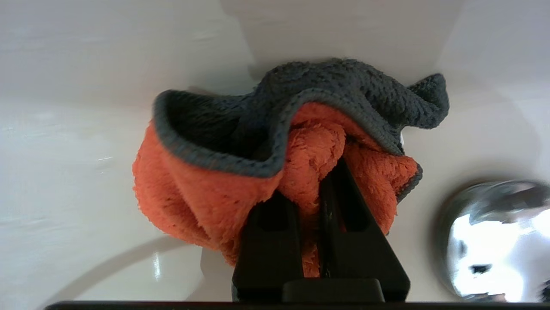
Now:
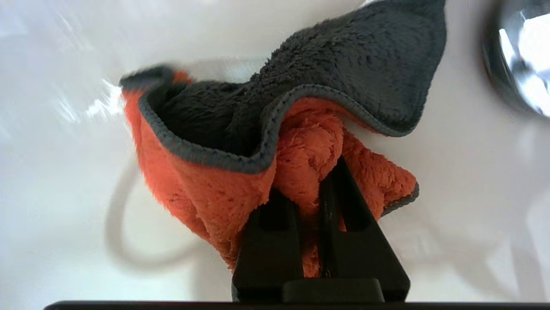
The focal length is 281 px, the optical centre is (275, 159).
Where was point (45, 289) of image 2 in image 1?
out of view
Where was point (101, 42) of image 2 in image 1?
[24, 122]
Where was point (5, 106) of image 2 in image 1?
out of view
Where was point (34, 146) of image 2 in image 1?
out of view
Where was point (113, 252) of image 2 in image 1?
out of view
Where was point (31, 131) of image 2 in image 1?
out of view
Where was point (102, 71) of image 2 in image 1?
[15, 155]
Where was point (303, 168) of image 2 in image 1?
moved
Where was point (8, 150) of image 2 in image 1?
out of view
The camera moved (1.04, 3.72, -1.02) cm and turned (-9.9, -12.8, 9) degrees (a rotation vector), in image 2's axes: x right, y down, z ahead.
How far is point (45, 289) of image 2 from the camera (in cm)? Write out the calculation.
Match in image 1: out of view, so can't triangulate
Depth ≈ 14.0 cm
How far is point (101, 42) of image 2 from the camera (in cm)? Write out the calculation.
Match in image 1: (24, 122)
Lens distortion: small
Corrected for the turn = (24, 122) rotated by (9.9, 12.8, -9) degrees = (109, 111)
Parallax in y = 111 - 42 = 69 px
Pixels from centre = 111 - 159 = -48 px
Depth = (focal length × move down - pixels from centre × move ahead) / parallax = (281 × 3.72 - (-48) × (-1.02)) / 69 = (1045.32 - 48.96) / 69 = 996.36 / 69 = 14.4 cm
